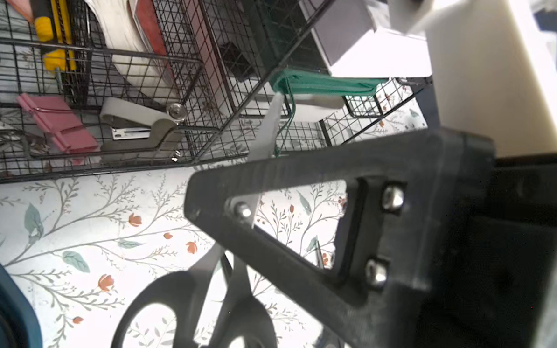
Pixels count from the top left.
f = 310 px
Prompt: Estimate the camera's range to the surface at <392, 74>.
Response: I'd estimate 0.297 m.

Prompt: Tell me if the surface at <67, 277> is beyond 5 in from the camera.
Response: yes

